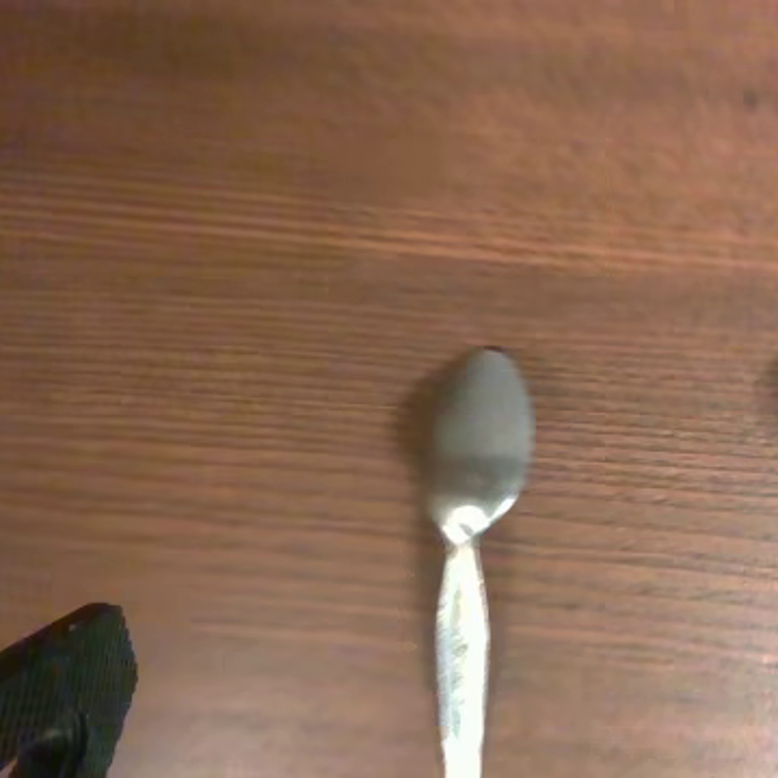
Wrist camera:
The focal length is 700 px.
Q1. lateral delta fingertips to the spoon seen at (483, 428)
Use m.
A1. right: 0.004

Q2. How much does the wrist need to advance for the fingertips to be even with the spoon seen at (483, 428), in m? Just the number.
A2. 0.082

